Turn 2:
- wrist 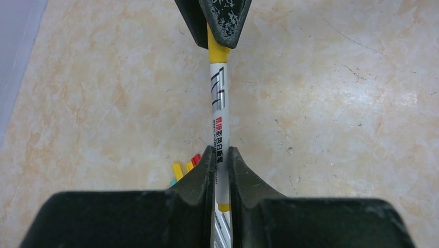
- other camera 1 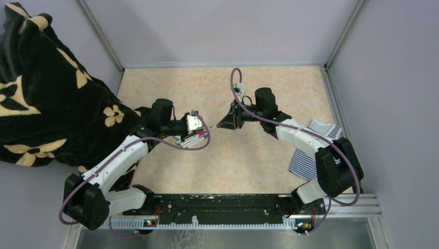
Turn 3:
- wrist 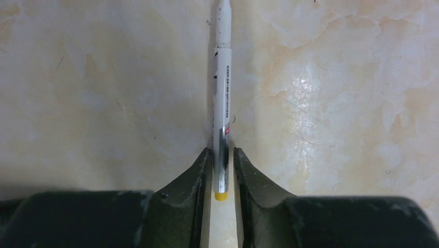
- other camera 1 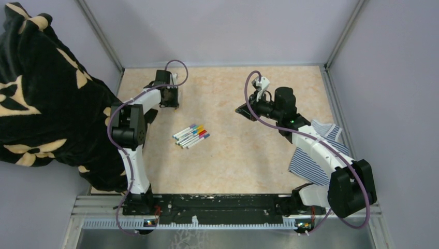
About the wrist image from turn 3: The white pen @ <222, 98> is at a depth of 0.137 m.
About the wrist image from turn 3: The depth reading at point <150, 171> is 0.153 m.
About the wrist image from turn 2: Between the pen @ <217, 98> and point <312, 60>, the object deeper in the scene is point <312, 60>.
